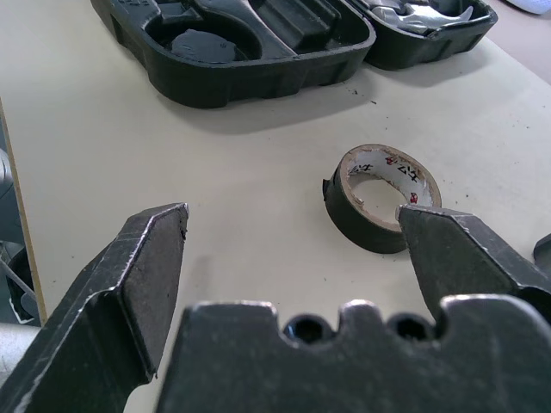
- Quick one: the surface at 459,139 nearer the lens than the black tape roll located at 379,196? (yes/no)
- No.
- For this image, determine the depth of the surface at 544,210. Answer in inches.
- Somewhere near 7.4 in.
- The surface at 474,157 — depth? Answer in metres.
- 0.206 m from the camera.
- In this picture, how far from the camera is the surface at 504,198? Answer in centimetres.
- Depth: 19.0 cm.
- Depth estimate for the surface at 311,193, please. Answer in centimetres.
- Estimated at 15.8 cm.
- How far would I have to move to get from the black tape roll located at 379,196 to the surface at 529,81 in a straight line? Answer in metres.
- Best guess: 0.211 m.
